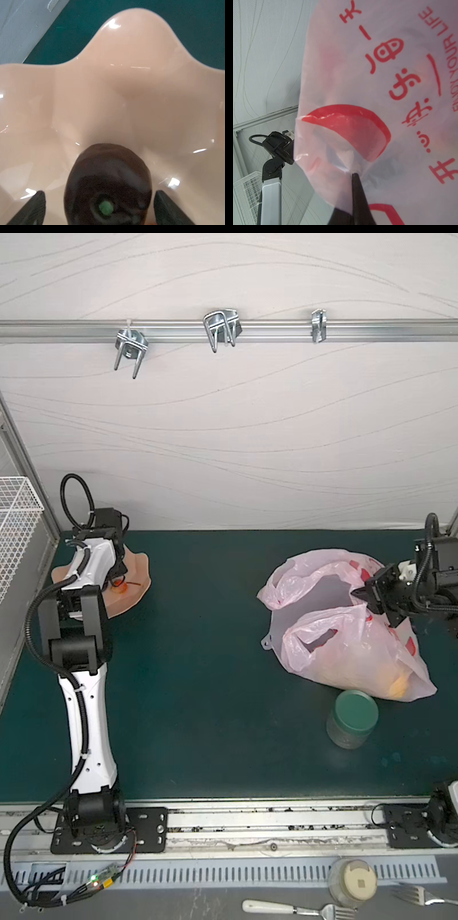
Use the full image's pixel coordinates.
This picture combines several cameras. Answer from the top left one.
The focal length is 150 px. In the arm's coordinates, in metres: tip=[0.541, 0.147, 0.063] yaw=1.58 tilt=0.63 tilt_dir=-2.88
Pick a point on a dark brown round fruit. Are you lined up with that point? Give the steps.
Dark brown round fruit: at (107, 195)
Going straight down, the gripper lands at: (98, 204)
Offset right in the image ≈ 0.006 m
Offset up in the image ≈ 0.007 m
Image right, in the arm's axes = (cos(yaw), sin(yaw)) = (cos(1.58), sin(1.58)) = (-0.009, 1.000)
Image up, in the arm's axes = (-sin(yaw), cos(yaw)) = (-1.000, -0.009)
Move = offset right × image right + offset up × image up = 0.006 × (-0.009, 1.000) + 0.007 × (-1.000, -0.009) = (-0.007, 0.006) m
Goal = tip + move = (0.541, 0.147) + (-0.007, 0.006) = (0.534, 0.153) m
Distance to move = √((-0.007)² + 0.006²) = 0.009 m
Lined up (within 0.02 m)? 0.009 < 0.02, so yes
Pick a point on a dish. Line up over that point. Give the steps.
Dish: at (95, 98)
Going straight down, the gripper lands at: (98, 204)
Offset right in the image ≈ -0.005 m
Offset up in the image ≈ 0.069 m
Image right, in the arm's axes = (cos(yaw), sin(yaw)) = (cos(1.58), sin(1.58)) = (-0.009, 1.000)
Image up, in the arm's axes = (-sin(yaw), cos(yaw)) = (-1.000, -0.009)
Move = offset right × image right + offset up × image up = -0.005 × (-0.009, 1.000) + 0.069 × (-1.000, -0.009) = (-0.069, -0.006) m
Goal = tip + move = (0.541, 0.147) + (-0.069, -0.006) = (0.472, 0.141) m
Distance to move = √((-0.069)² + (-0.006)²) = 0.069 m
Already lined up (within 0.02 m)? 0.069 ≥ 0.02, so no
